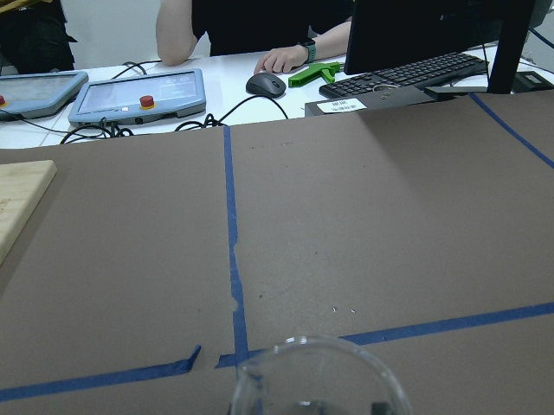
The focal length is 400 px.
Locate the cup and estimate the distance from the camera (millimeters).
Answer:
(318,374), 281 millimeters

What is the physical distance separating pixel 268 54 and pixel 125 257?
32.33 inches

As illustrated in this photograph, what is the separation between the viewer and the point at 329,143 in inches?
22.14

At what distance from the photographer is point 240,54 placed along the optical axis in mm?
1245

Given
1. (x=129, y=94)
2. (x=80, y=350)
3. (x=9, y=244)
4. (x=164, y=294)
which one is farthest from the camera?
(x=129, y=94)

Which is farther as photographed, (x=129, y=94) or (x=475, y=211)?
(x=129, y=94)

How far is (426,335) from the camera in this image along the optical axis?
0.318 meters

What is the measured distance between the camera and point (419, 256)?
1.265 feet

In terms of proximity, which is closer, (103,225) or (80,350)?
(80,350)

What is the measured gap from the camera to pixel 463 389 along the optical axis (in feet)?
0.925

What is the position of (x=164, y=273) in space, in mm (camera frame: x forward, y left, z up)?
(386, 110, -65)

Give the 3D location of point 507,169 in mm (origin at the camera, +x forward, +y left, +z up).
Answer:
(492, -283, 46)

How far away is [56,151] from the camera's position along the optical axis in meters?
0.583

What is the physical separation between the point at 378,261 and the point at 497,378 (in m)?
0.134

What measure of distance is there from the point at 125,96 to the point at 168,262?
660 millimetres

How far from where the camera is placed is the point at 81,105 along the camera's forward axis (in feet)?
2.956

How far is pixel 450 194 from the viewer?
458 millimetres

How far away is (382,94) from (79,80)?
2.492 ft
